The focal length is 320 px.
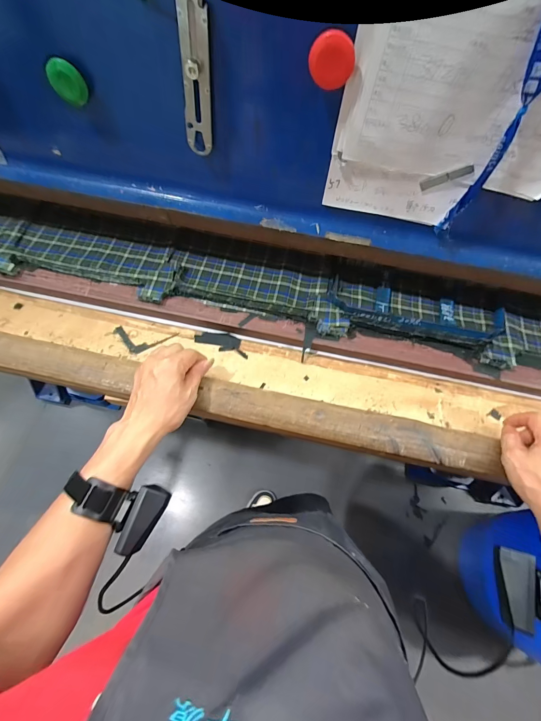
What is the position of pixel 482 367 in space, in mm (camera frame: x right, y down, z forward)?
(315, 10, 478)

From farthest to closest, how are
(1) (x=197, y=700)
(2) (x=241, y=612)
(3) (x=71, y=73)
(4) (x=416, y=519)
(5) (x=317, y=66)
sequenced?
(4) (x=416, y=519)
(3) (x=71, y=73)
(5) (x=317, y=66)
(2) (x=241, y=612)
(1) (x=197, y=700)

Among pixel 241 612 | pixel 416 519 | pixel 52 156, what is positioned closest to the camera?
pixel 241 612

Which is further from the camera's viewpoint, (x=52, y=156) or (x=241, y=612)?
(x=52, y=156)

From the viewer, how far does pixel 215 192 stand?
43.6cm

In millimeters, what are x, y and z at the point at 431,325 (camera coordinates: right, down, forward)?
(239, -51, 479)

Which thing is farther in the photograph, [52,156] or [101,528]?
[52,156]

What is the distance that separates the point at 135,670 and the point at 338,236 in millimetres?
458

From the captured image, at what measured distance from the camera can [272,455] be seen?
54.63 inches

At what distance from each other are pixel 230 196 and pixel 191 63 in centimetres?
14.7

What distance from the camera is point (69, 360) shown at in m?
0.462

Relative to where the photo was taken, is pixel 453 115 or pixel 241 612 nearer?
pixel 241 612

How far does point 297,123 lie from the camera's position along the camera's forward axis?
0.343 meters

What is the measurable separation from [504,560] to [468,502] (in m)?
1.226

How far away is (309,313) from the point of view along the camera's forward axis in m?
0.489

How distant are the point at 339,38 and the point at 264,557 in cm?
47.8

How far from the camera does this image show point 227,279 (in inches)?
20.36

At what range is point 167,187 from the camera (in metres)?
0.445

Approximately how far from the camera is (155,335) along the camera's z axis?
51.7 centimetres

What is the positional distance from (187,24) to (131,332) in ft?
1.223

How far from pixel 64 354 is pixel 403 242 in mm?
497

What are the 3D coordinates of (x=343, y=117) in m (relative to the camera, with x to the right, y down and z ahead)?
(0.073, -0.243, 0.322)

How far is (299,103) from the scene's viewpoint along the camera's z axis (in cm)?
32.4
